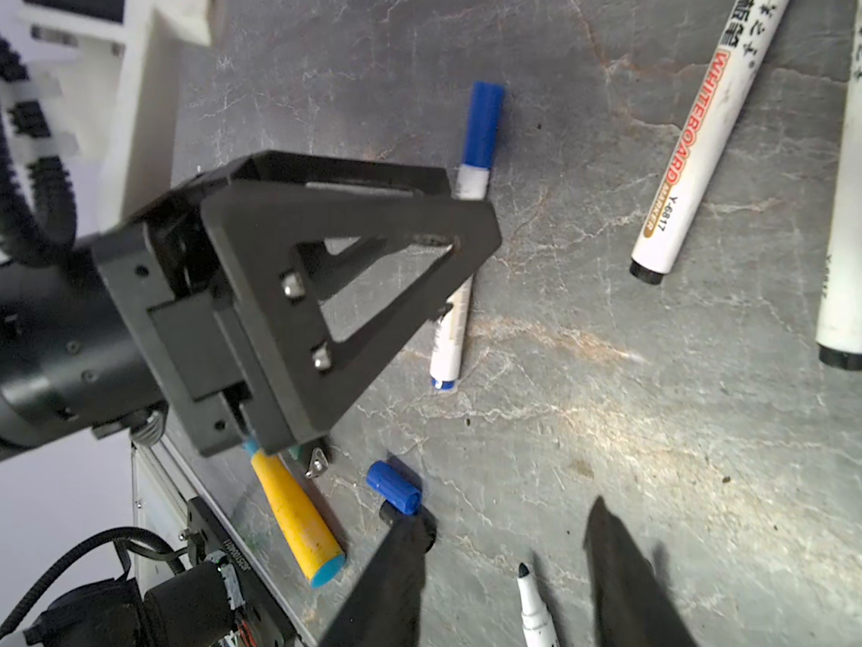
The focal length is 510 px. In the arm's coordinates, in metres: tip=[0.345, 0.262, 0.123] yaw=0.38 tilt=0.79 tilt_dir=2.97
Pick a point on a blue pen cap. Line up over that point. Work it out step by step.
Blue pen cap: at (383, 476)
Spot straight below the gripper: (704, 384)
Error right in the picture ≈ -0.173 m
Error up in the picture ≈ -0.084 m
Picture right, in the arm's axes = (cos(yaw), sin(yaw)) = (cos(0.38), sin(0.38)) = (0.929, 0.371)
Picture up, in the arm's axes = (-sin(yaw), cos(yaw)) = (-0.371, 0.929)
Move = error right × picture right + error up × picture up = -0.173 × (0.929, 0.371) + (-0.084) × (-0.371, 0.929) = (-0.130, -0.142) m
New position = tip + move = (0.345, 0.262) + (-0.130, -0.142) = (0.215, 0.120) m
Length of the move = √((-0.130)² + (-0.142)²) = 0.193 m
Lined up before moving (within 0.02 m)? 0.193 ≥ 0.02, so no
